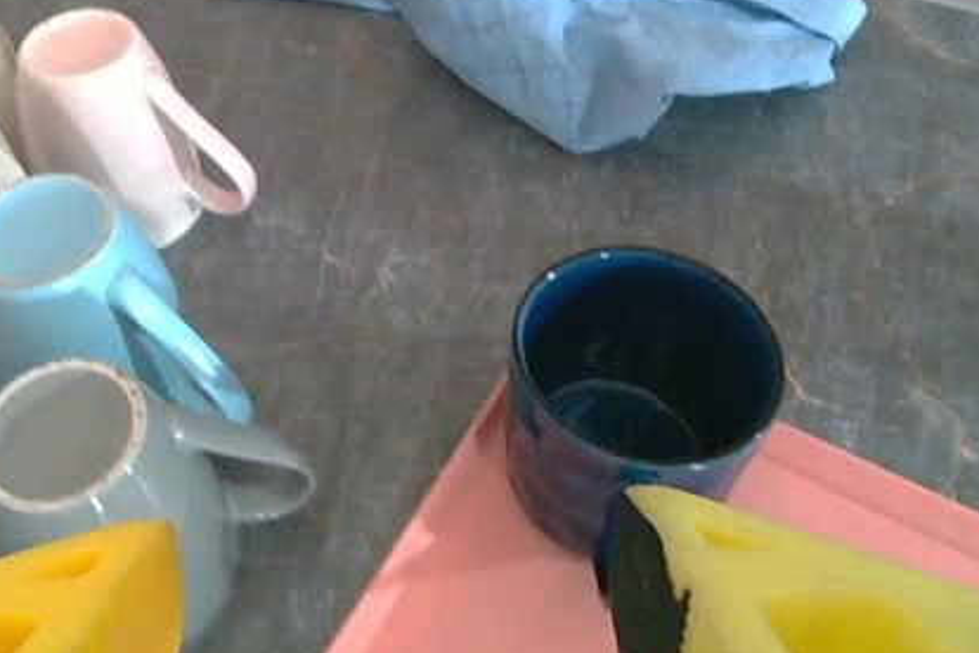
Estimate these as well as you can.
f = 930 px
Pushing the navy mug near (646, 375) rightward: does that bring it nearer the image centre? no
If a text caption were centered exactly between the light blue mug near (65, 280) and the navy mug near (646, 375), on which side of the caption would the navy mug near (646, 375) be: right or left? right
